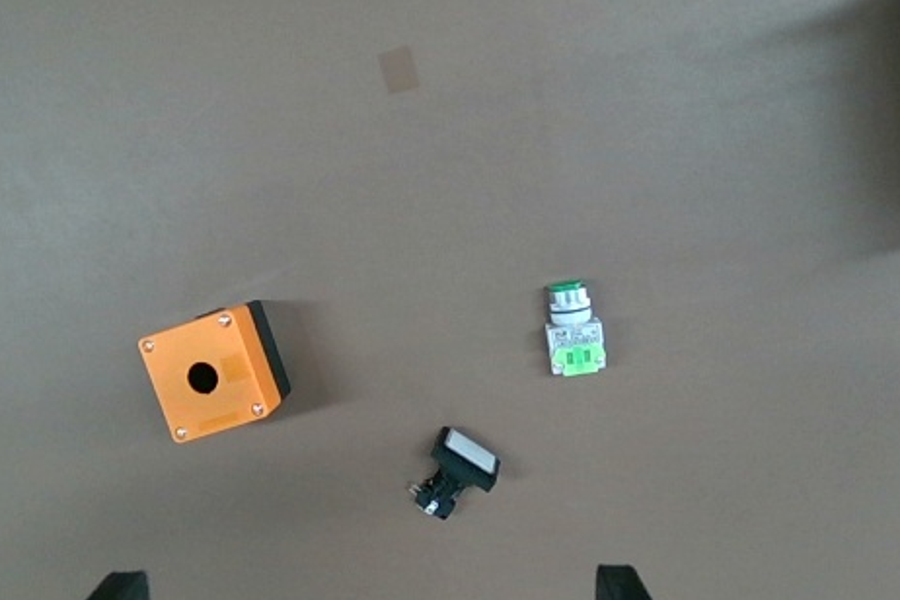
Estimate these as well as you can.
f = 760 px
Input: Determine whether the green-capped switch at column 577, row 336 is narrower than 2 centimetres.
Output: Nope
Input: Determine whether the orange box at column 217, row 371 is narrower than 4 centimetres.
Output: Nope
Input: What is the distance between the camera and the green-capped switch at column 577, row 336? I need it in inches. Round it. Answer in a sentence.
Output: The distance from the camera to the green-capped switch at column 577, row 336 is 21 inches.
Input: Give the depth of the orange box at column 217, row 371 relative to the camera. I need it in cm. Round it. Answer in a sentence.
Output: From the lens, the orange box at column 217, row 371 is about 50 centimetres away.
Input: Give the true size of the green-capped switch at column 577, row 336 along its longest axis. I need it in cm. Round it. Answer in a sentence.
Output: The span of the green-capped switch at column 577, row 336 along its longest direction is 6 centimetres.
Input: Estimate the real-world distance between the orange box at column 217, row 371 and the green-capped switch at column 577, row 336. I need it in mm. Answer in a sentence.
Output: Taking depth into account, the orange box at column 217, row 371 and the green-capped switch at column 577, row 336 are 245 millimetres apart.
